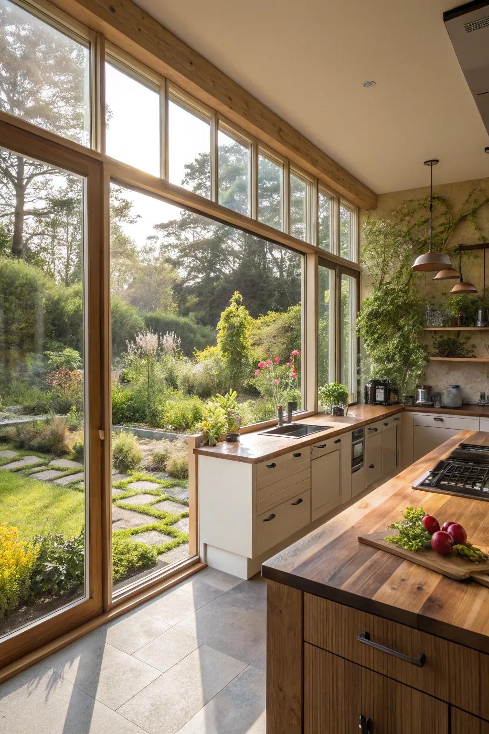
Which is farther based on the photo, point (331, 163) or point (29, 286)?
point (331, 163)

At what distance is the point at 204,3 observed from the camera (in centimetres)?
264

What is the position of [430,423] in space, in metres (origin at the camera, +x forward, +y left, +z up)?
(5.38, -2.07, -0.62)

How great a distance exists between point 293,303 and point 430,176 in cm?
220

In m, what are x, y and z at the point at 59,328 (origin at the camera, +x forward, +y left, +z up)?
(2.47, 0.94, 0.20)

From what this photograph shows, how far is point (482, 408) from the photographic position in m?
5.35

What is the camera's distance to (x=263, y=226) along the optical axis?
13.4 feet

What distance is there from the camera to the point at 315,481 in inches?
150

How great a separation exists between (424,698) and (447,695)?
0.06 m

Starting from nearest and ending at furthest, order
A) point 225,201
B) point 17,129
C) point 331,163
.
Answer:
point 17,129 → point 225,201 → point 331,163

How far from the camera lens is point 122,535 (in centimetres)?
325

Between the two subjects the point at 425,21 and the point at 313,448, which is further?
the point at 313,448

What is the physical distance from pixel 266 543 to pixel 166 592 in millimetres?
697

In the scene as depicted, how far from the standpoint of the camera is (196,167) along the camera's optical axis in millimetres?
3402

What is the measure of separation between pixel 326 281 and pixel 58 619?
4.16m

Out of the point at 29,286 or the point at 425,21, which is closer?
the point at 29,286

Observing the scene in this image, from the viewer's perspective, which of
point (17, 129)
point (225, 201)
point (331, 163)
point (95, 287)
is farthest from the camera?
point (331, 163)

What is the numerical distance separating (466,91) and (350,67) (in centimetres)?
98

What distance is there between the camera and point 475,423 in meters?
5.02

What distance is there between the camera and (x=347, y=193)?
546 cm

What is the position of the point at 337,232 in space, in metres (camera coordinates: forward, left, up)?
(5.57, -1.07, 1.55)

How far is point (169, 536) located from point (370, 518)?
6.96 feet

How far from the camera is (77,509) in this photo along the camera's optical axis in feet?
8.42
